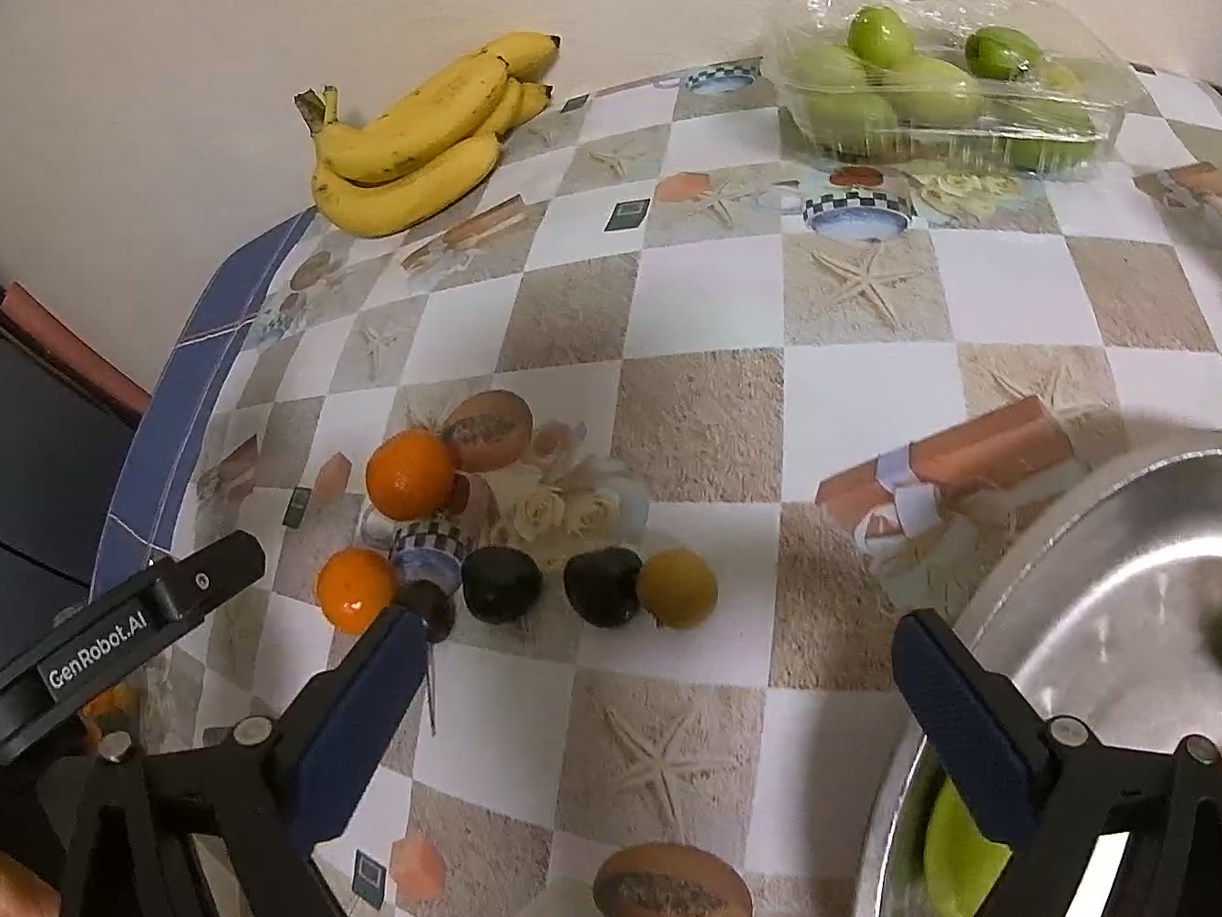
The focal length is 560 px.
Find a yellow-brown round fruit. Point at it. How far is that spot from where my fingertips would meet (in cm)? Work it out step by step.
Where the fingertips would meet: pixel (659, 607), depth ≈ 12.9 cm
Yellow-brown round fruit: pixel (675, 581), depth ≈ 16.4 cm
Ahead = object depth - fingertip depth = 16.4 - 12.9 = 3.5 cm
Right of the fingertips ≈ 0.5 cm
Down from the fingertips ≈ 0.2 cm
Straight-line distance = sqrt(ahead^2 + right^2 + down^2) = sqrt(3.5^2 + 0.5^2 + 0.2^2) = 3.5 cm
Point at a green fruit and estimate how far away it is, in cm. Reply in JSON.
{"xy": [964, 861], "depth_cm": 9.6}
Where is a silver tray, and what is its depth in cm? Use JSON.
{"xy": [1111, 614], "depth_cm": 12.7}
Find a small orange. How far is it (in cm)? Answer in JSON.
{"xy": [356, 585], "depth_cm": 19.8}
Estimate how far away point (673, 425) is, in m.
0.211
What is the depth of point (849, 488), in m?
0.178
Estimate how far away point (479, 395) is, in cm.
25.3
